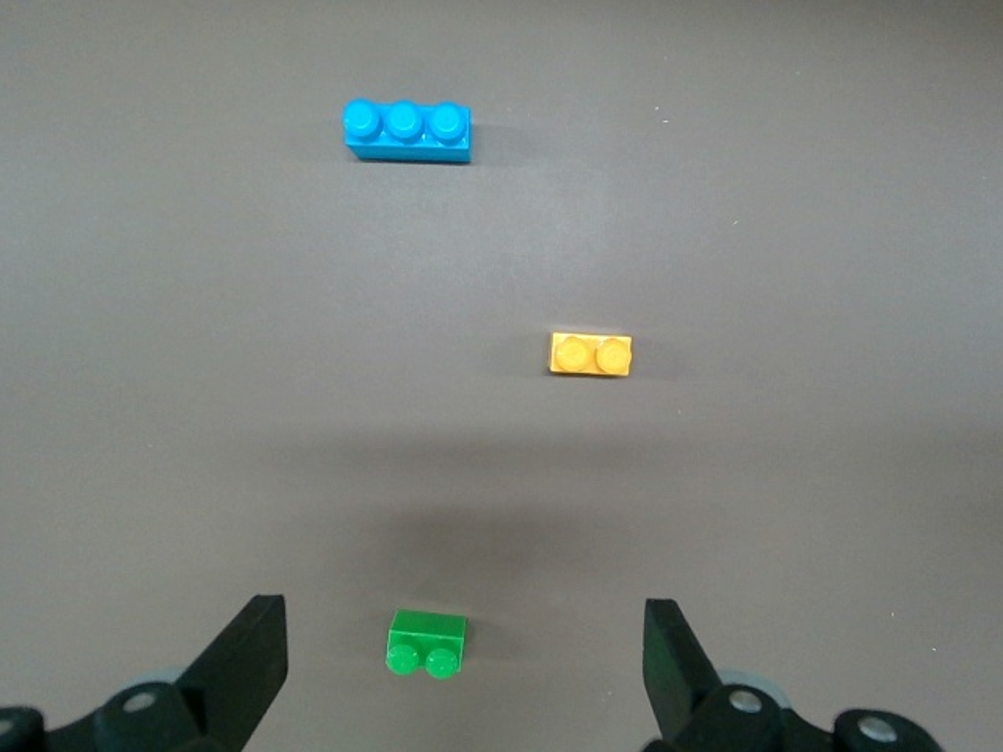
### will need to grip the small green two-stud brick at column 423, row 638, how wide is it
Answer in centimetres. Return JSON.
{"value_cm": 6.1}

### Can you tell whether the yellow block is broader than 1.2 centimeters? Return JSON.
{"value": true}

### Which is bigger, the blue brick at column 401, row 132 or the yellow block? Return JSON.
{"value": "blue brick"}

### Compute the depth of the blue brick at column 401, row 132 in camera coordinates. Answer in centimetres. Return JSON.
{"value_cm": 45.0}

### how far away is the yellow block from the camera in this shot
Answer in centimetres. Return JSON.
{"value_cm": 47.1}

